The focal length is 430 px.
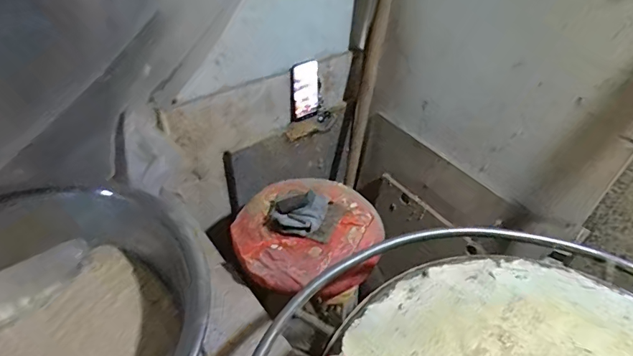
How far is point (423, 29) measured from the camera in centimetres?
106.2

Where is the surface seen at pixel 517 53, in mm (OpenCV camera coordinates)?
(424, -263, 902)

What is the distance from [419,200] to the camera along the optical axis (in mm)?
1225

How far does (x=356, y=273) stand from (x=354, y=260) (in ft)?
0.452

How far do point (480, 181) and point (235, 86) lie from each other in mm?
656

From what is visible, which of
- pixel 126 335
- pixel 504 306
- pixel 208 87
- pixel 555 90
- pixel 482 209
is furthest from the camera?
pixel 482 209

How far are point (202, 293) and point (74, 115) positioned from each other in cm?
42.6

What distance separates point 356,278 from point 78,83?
0.641 metres

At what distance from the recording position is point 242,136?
109.1cm

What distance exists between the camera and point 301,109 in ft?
3.778

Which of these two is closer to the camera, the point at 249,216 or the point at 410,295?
the point at 410,295

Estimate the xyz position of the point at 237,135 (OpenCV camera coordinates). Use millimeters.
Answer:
(-200, -108, 1081)

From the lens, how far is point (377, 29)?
1.136 meters

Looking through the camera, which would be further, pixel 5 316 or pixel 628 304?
pixel 5 316

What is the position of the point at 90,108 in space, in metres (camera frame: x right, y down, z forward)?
(-0.428, -0.133, 0.812)

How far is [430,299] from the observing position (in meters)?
0.640

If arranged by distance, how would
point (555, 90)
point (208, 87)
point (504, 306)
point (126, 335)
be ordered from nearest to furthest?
point (504, 306)
point (126, 335)
point (555, 90)
point (208, 87)

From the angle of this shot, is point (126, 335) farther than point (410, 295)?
Yes

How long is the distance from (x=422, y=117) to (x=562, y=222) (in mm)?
433

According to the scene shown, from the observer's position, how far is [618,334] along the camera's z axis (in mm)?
613

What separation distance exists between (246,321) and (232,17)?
609mm

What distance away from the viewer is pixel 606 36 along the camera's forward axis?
2.475 ft

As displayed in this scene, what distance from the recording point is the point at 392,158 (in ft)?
4.200
